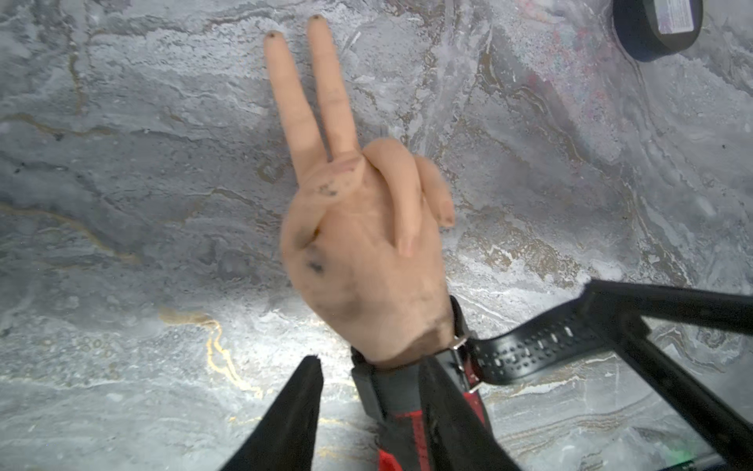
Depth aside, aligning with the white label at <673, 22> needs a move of 10.5 in to the right and 5.2 in up.
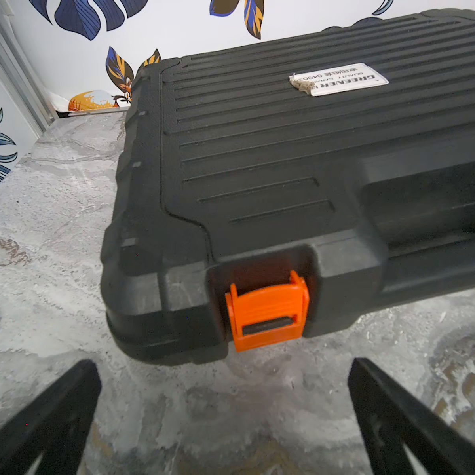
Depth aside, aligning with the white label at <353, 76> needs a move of 3.9 in to the right and 3.6 in up.
